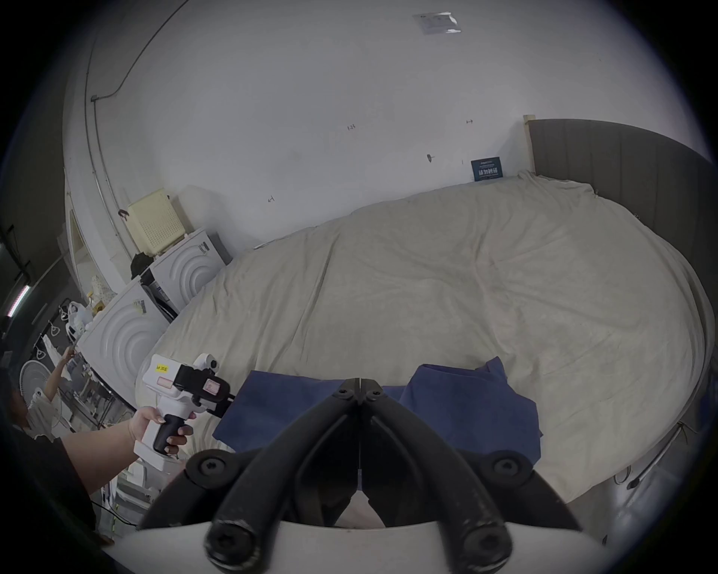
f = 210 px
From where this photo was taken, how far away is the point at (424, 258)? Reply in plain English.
Measured from the camera, the point at (424, 258) is 49.4 cm away.

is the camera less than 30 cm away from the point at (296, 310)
No

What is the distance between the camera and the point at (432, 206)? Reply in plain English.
The point at (432, 206) is at a depth of 78.6 cm.

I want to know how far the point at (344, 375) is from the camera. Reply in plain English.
From where the picture was taken, the point at (344, 375) is about 31.9 cm away.

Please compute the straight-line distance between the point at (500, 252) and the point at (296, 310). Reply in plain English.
The 3D distance between the point at (500, 252) and the point at (296, 310) comes to 50.0 cm.

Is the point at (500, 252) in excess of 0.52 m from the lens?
No

